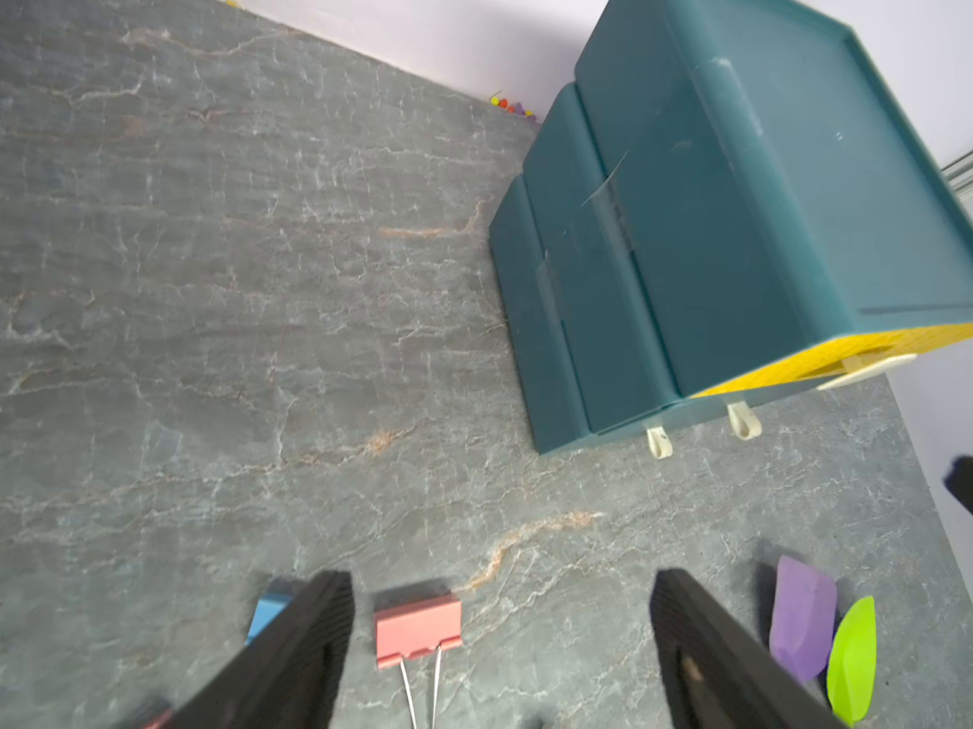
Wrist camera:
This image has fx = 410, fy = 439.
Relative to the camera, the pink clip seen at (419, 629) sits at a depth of 10 inches.
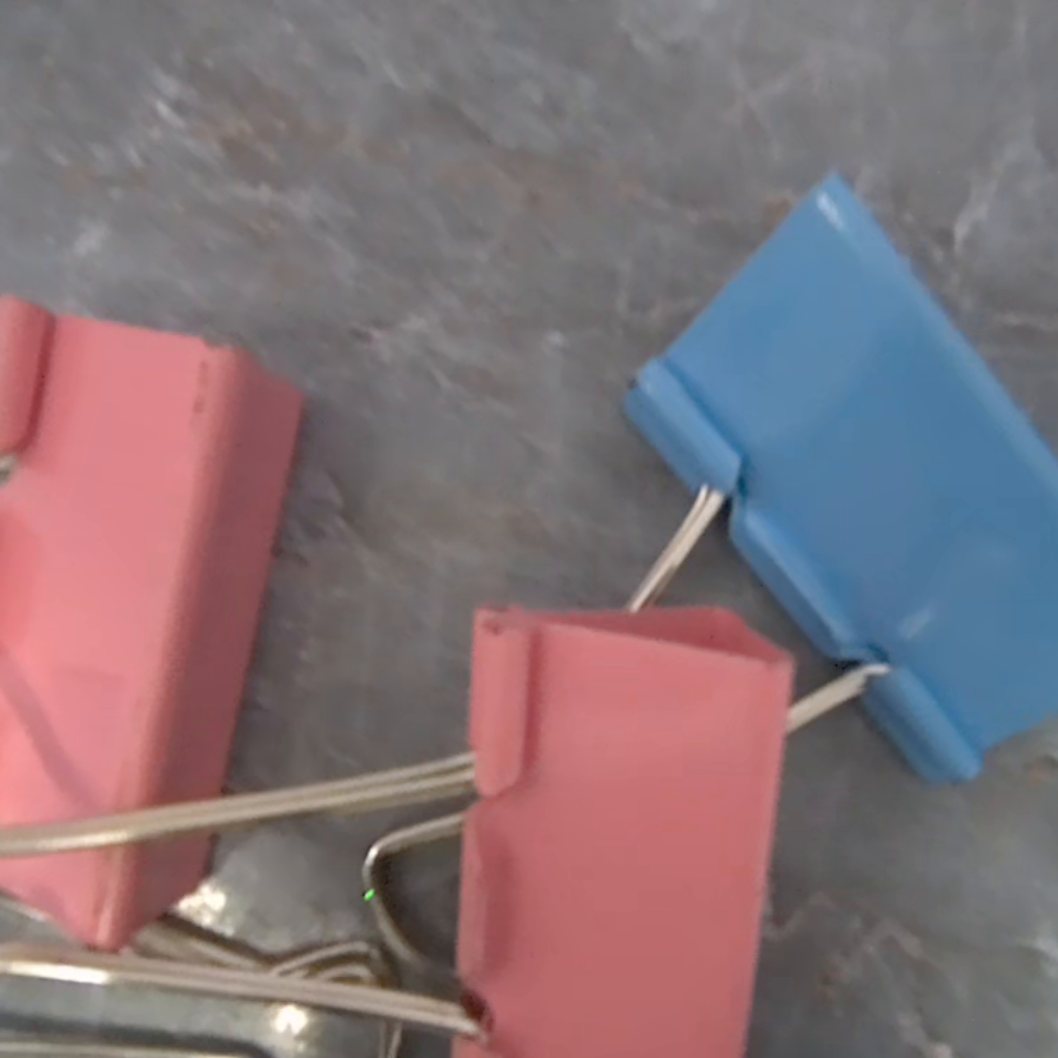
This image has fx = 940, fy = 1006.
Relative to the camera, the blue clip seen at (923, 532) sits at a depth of 4 inches.
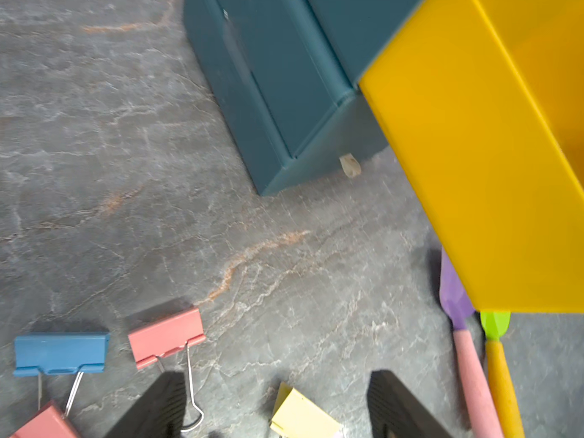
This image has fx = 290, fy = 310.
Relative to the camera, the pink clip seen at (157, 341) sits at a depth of 8 inches.
